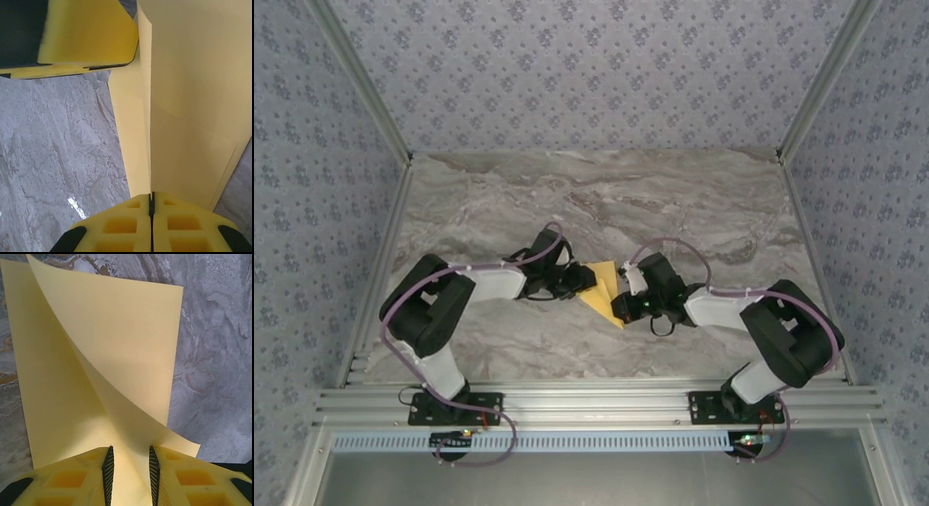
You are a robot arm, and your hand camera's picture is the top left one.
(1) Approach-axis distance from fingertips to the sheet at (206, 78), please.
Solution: Looks like 3.3cm.
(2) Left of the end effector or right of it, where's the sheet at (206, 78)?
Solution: Right, no doubt.
